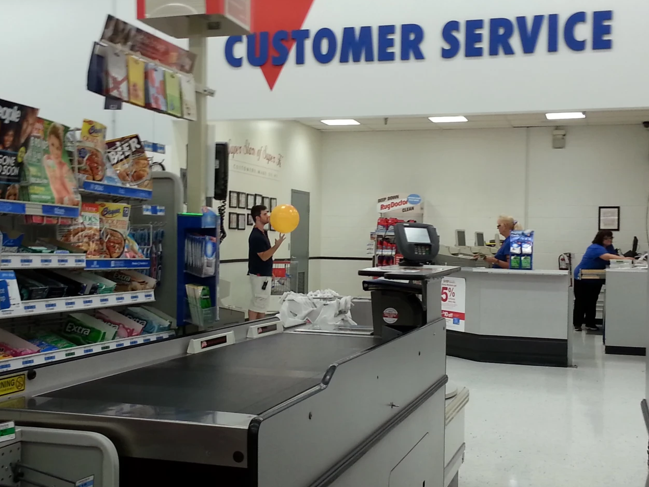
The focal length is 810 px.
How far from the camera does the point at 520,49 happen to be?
7434mm

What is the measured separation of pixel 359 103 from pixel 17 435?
20.6ft

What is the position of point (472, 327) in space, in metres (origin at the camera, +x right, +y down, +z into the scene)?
(1.65, 0.94, 9.19)

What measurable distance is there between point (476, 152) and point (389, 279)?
1039cm

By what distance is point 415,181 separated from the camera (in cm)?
1399

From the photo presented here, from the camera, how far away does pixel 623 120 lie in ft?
41.4

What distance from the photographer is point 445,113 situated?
7484mm

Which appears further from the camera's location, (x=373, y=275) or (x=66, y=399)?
(x=373, y=275)

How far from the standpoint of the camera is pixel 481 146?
13.6 m

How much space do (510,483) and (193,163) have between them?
2694 millimetres

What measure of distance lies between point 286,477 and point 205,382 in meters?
0.57

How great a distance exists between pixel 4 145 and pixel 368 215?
38.3ft

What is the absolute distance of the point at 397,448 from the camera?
10.5 ft

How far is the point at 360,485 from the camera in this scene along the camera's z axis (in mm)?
2692

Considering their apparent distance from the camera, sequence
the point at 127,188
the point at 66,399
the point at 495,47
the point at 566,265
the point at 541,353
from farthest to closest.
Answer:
the point at 566,265 → the point at 541,353 → the point at 495,47 → the point at 127,188 → the point at 66,399

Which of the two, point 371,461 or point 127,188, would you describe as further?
point 127,188

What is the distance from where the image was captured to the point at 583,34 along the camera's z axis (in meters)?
7.31

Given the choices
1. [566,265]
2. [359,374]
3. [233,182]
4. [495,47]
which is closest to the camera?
[359,374]

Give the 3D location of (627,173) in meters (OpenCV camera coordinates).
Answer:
(4.72, -1.08, 12.88)

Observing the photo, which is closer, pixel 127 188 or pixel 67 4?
pixel 127 188

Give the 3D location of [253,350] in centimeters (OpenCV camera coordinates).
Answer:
(-29, 43, 330)

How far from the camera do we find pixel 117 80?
2.99 meters

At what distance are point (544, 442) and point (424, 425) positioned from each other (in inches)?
91.5
